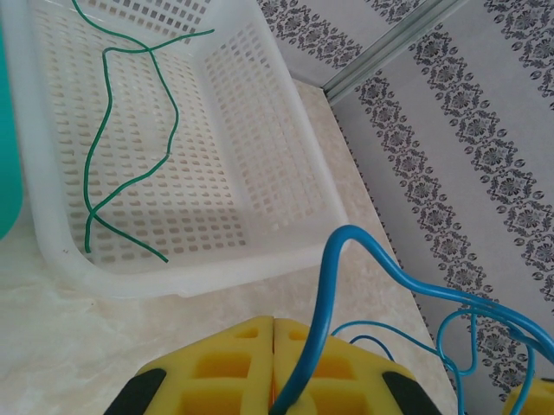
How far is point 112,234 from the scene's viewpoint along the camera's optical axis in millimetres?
273

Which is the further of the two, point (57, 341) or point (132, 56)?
point (132, 56)

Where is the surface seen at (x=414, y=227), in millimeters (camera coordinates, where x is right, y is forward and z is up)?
(286, 679, -35)

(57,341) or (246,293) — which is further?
(246,293)

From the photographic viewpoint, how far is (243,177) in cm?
39.4

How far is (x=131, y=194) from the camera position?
0.983 feet

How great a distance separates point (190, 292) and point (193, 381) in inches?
5.16

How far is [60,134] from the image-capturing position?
276mm

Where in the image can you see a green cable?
(177, 117)

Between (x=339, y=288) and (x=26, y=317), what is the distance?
0.35m

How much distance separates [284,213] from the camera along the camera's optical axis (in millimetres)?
365

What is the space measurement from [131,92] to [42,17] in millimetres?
94

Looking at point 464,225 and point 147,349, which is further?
point 464,225

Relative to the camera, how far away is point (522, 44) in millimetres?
555

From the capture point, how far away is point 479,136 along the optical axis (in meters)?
0.60

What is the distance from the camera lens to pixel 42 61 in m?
0.29

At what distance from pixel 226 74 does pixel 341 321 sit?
0.34m

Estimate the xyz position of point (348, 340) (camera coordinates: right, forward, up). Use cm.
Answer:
(9.8, 43.1, -16.5)
